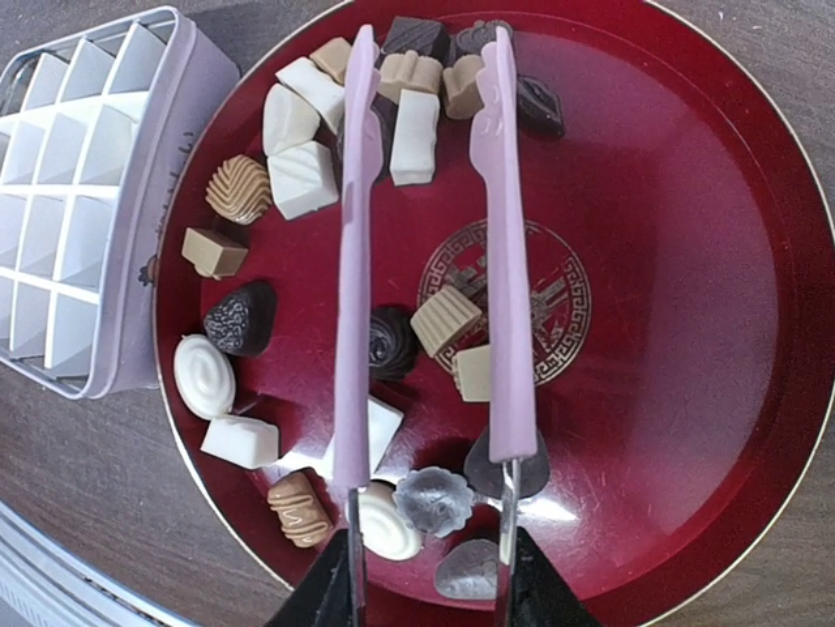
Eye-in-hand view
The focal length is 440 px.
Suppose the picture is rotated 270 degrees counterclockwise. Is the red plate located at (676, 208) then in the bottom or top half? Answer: Bottom.
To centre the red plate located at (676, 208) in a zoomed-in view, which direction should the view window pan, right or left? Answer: Right.
